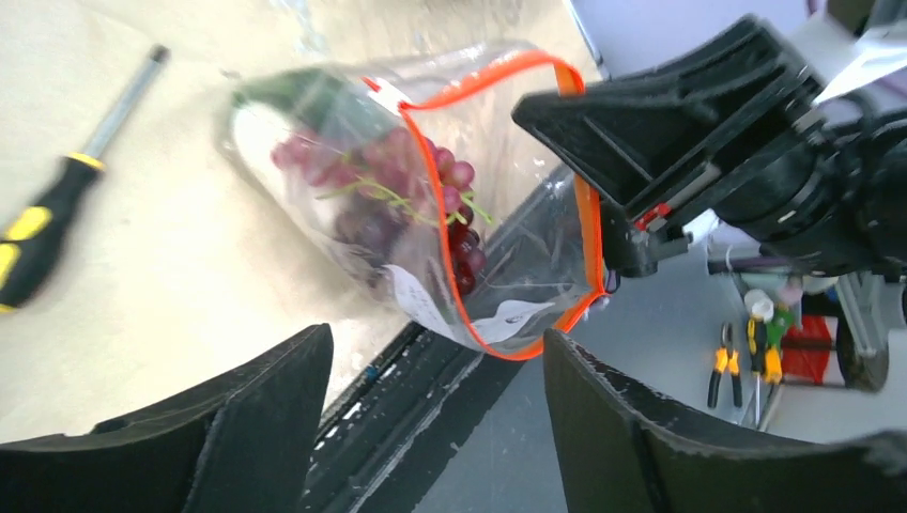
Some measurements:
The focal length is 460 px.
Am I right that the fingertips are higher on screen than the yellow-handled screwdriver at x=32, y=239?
no
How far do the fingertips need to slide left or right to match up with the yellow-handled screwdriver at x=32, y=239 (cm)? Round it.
left 24 centimeters
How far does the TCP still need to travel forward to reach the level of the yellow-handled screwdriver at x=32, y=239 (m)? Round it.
around 0.10 meters
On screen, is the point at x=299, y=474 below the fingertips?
yes
